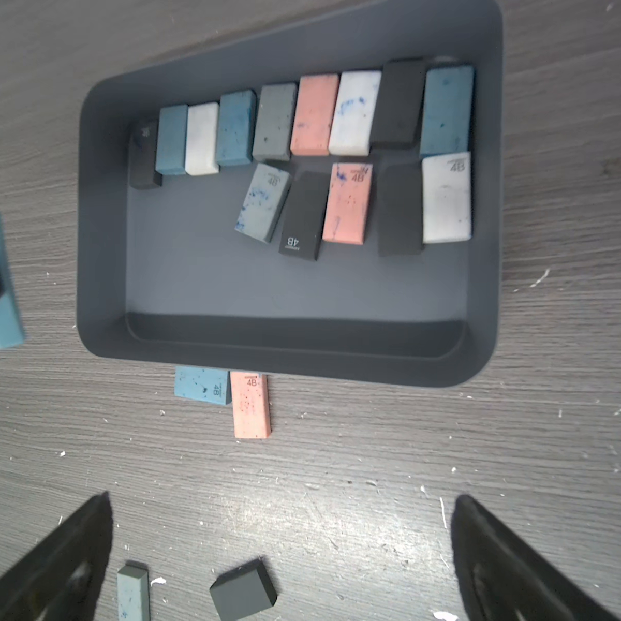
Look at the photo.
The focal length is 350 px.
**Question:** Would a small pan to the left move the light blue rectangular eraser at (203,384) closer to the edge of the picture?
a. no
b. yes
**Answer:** a

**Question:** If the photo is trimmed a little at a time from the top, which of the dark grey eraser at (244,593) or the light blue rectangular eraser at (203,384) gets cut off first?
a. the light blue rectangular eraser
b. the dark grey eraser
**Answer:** a

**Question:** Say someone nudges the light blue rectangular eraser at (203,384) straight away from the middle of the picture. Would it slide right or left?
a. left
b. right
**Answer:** a

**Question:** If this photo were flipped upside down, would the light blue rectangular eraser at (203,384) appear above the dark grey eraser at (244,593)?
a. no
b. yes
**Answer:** a

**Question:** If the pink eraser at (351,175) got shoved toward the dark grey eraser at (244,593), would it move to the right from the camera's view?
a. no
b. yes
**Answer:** a

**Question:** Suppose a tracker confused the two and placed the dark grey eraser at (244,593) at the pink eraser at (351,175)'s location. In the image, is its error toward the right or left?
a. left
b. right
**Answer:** b

